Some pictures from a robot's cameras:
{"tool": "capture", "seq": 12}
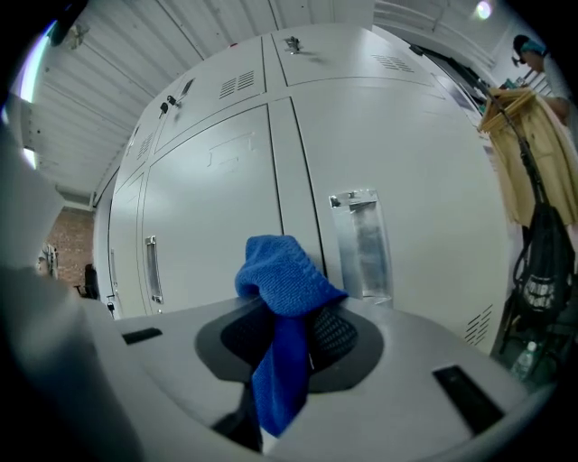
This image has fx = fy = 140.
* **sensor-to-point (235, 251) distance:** 13.0 centimetres
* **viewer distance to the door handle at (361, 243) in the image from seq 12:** 10.7 centimetres
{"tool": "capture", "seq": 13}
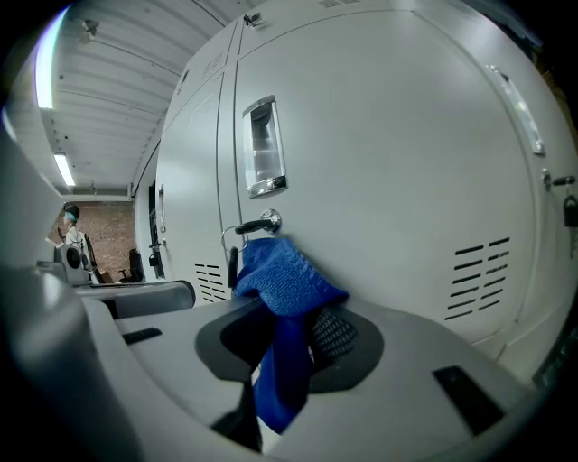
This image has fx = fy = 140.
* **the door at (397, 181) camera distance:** 7.5 centimetres
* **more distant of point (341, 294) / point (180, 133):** Point (180, 133)
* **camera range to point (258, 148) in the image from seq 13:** 11.8 centimetres
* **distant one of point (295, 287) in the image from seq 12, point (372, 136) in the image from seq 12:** Point (372, 136) in the image from seq 12
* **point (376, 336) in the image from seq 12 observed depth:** 4.3 centimetres
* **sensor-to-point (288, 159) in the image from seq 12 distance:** 12.8 centimetres
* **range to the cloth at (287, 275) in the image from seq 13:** 7.7 centimetres
